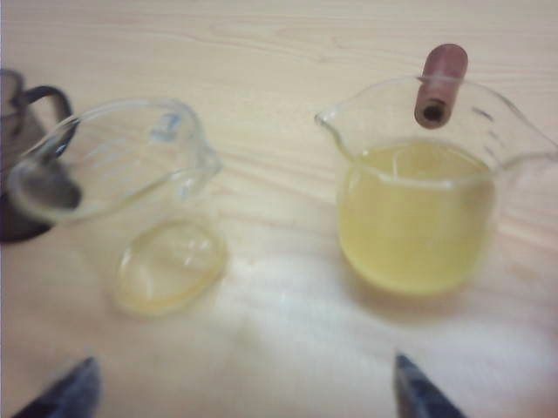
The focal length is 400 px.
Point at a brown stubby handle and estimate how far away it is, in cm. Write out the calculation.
Pixel: (440, 85)
Edges: (418, 78), (458, 92)
Span in pixels = √((458 − 418)² + (92 − 78)²) = 42 px
Physical span ≈ 1.8 cm
Depth = focal length × physical span ÷ span in pixels = 400 × 1.8 ÷ 42 = 17.1 cm
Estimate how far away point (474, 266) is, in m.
0.15
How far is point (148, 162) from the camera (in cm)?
22.3
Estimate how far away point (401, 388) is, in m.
0.09
